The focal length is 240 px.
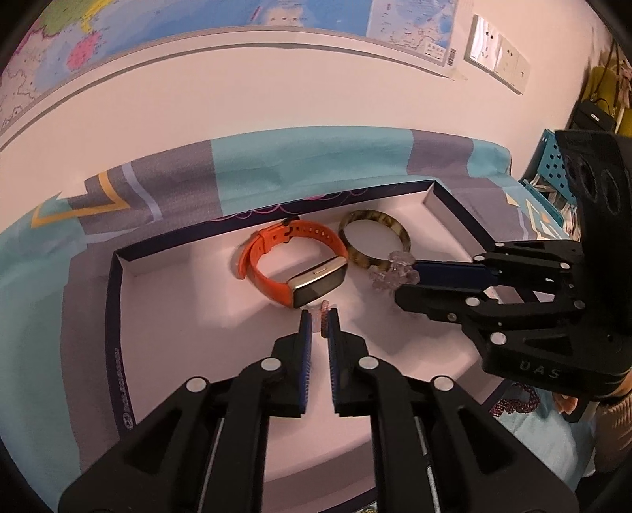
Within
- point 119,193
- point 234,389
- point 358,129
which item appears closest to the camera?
point 234,389

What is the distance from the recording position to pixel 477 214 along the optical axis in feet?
0.835

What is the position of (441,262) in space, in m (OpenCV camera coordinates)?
(0.078, 0.005, 0.140)

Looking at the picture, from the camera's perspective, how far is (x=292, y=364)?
0.263ft

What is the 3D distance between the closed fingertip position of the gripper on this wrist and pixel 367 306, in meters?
0.045

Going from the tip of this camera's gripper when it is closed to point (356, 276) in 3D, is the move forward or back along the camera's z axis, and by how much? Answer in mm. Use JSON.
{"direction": "forward", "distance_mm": 44}

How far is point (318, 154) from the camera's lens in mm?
248

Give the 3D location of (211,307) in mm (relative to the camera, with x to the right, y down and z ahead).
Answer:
(-69, 34, 144)

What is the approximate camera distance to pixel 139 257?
13.9cm

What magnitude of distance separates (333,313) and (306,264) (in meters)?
0.066

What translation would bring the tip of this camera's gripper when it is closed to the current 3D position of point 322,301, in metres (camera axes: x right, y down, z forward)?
(0.003, -0.007, 0.013)

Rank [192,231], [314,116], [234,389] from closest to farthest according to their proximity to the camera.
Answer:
[234,389], [192,231], [314,116]

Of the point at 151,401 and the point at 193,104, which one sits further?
the point at 193,104

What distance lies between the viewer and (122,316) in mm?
114

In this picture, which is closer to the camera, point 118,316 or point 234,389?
point 234,389

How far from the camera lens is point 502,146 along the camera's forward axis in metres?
0.411

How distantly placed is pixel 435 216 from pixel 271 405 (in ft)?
0.782

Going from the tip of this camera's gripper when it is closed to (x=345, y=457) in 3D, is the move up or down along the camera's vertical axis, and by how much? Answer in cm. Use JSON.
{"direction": "down", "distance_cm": 7.6}

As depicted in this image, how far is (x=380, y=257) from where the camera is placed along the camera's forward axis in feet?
0.621

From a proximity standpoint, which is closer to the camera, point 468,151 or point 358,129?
point 358,129

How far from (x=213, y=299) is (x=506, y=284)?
0.636 feet

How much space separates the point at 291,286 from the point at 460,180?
315 mm

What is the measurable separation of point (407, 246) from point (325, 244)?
0.069 meters

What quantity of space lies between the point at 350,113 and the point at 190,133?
0.175 m

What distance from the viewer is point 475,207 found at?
262 mm

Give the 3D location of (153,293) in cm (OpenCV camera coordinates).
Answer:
(-11.6, 2.7, 14.2)

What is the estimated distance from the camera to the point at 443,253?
0.666 feet
